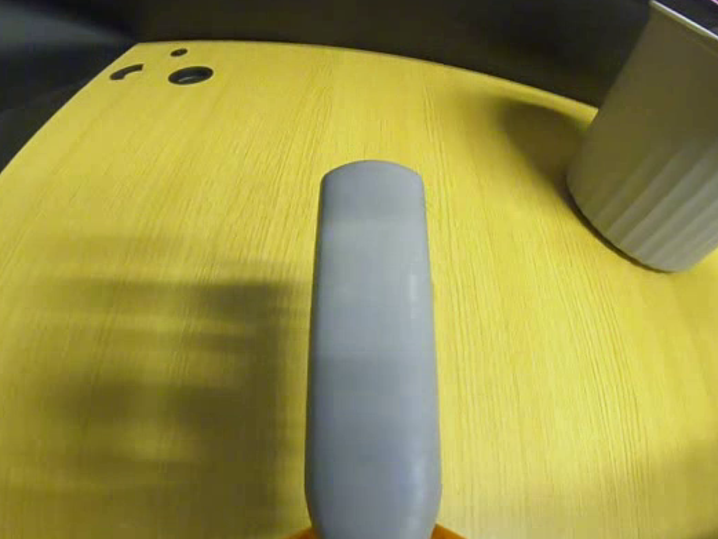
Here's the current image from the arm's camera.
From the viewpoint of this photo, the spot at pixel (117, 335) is 0.248 meters away.
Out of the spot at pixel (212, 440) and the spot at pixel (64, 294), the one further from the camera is the spot at pixel (64, 294).
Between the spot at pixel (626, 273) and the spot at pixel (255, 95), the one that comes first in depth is the spot at pixel (626, 273).
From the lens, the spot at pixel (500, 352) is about 0.280 meters away.
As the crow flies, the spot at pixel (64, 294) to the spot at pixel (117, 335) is 0.064 meters.
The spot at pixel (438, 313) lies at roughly 0.295 meters from the camera.
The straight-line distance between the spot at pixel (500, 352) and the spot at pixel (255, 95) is 0.396 meters.
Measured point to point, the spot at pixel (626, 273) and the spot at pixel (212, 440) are 0.370 meters apart.
